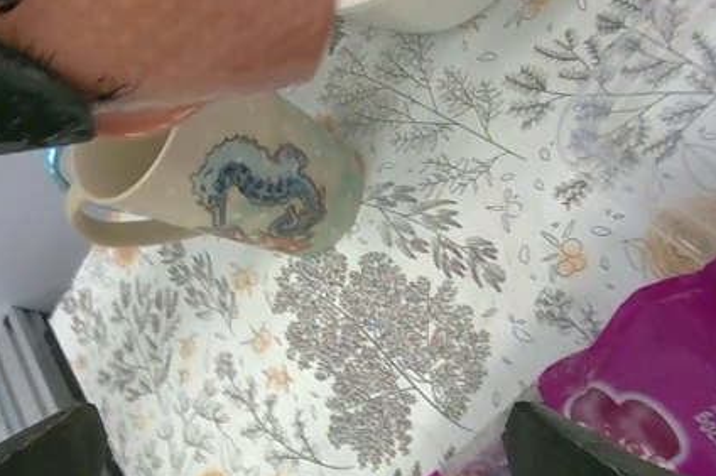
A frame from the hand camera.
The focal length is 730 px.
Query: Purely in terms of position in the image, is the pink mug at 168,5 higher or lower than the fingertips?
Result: higher
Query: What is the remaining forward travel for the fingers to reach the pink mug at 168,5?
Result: 7.0 cm
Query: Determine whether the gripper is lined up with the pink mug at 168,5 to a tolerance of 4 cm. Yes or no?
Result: no
